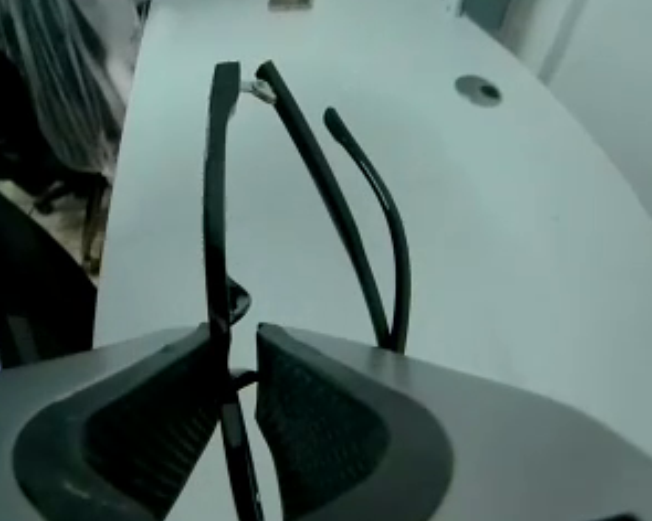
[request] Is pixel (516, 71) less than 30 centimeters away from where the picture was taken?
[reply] No
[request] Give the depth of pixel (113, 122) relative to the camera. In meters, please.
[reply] 0.616
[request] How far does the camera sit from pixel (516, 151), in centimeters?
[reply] 38.5
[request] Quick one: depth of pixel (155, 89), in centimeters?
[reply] 40.0
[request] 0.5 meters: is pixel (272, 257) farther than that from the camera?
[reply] No
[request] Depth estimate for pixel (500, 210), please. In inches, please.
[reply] 13.8
